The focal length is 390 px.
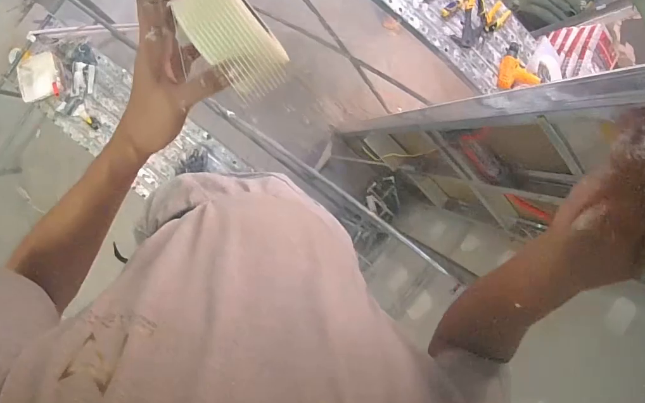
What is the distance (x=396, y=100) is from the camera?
211.0 centimetres

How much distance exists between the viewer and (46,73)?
1.193 metres

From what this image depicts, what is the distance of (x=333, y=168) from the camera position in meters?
2.414

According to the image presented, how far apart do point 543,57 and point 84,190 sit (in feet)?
5.026

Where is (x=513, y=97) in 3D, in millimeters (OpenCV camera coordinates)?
(606, -286, 1065)

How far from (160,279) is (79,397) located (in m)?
0.135

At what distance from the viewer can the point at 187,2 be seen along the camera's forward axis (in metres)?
0.269

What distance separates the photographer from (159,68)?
293 mm

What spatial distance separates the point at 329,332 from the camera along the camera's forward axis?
300 mm

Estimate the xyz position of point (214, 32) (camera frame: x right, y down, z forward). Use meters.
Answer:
(-0.080, -0.133, 0.277)

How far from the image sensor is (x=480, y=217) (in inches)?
56.04

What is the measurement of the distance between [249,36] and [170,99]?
0.271 feet

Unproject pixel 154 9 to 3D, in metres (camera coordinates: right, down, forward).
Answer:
(-0.134, -0.164, 0.278)

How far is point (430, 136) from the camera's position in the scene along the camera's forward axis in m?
1.298

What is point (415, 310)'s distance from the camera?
1.638m
